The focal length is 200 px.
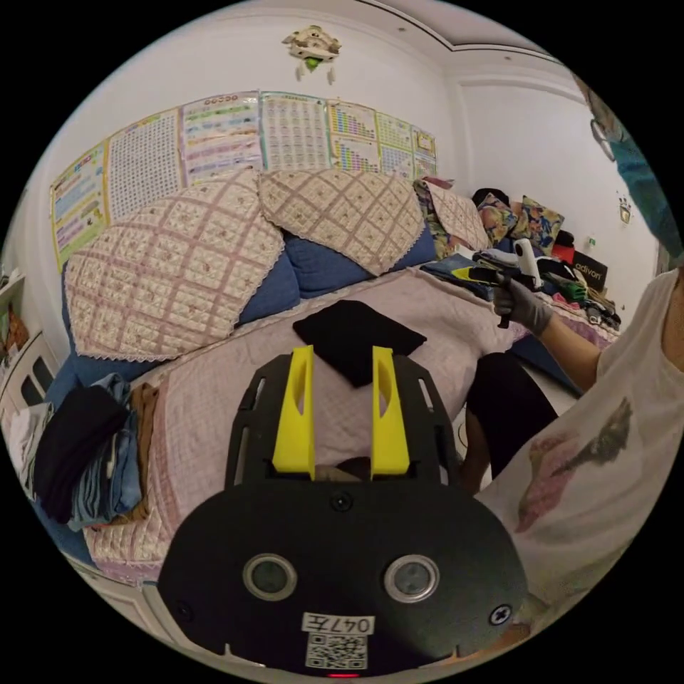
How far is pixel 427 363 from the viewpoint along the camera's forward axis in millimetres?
699

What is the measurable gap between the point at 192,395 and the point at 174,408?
87 millimetres

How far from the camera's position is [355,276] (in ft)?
4.115

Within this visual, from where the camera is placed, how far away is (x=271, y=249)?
37.67 inches

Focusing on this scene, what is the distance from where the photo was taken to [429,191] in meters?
1.534

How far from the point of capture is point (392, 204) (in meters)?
1.296

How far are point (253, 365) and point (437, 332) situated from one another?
789 millimetres

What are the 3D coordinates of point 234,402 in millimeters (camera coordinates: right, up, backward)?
(-364, -184, -595)

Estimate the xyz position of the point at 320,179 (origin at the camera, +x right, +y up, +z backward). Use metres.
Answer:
(-0.150, 1.057, -0.999)

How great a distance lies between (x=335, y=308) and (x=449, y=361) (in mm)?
609

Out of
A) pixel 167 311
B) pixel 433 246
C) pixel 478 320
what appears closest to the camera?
pixel 167 311

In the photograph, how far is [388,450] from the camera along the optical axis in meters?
0.066

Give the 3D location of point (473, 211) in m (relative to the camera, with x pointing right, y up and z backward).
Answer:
(1.748, 1.817, -1.997)

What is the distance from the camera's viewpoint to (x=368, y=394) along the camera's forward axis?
61.0 cm

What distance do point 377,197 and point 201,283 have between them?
1283 millimetres

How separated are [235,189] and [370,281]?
3.398 feet

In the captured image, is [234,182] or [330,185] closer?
[234,182]

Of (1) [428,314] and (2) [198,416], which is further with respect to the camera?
(1) [428,314]

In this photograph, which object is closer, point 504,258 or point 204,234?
point 204,234

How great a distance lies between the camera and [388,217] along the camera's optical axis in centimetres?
128.3

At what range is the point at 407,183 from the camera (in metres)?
1.400

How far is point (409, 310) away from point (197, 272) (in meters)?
1.066

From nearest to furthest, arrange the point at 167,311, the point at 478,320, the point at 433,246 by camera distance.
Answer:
the point at 167,311 < the point at 478,320 < the point at 433,246
